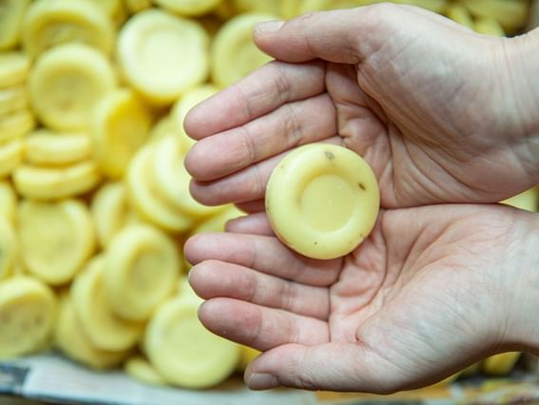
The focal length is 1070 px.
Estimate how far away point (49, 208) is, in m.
0.713
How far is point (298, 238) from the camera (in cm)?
51.5
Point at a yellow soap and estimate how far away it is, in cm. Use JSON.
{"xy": [322, 201], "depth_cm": 53.0}
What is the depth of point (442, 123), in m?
0.497
